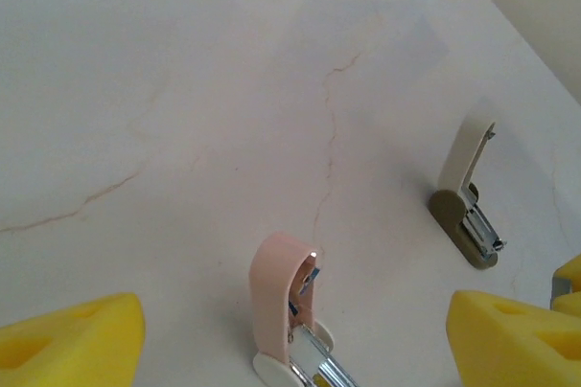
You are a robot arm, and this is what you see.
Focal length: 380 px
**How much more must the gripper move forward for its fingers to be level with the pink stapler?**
34 mm ahead.

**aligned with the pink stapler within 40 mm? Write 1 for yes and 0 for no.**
0

